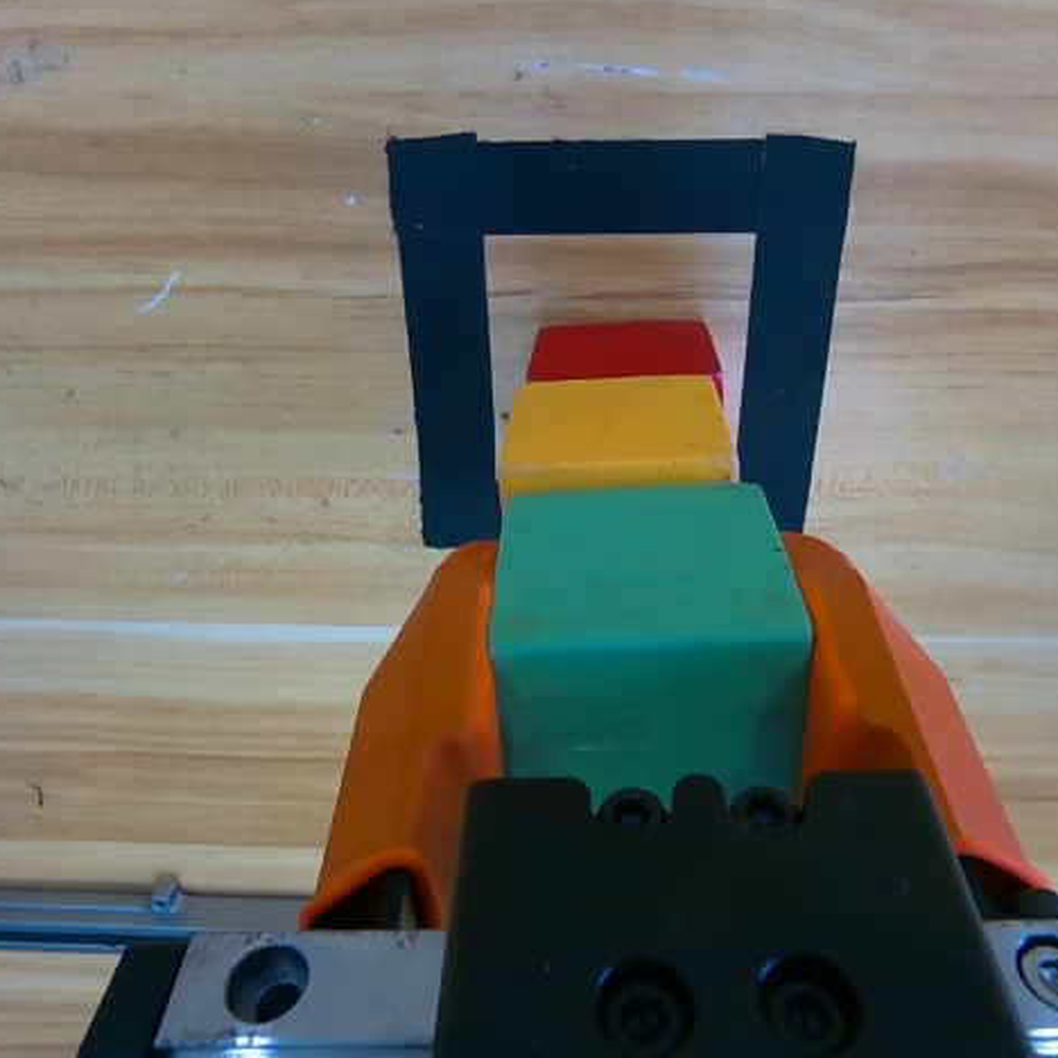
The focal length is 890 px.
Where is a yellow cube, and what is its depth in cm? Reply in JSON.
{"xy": [638, 430], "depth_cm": 15.0}
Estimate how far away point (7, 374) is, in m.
0.223
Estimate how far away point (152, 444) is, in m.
0.231
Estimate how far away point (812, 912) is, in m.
0.068
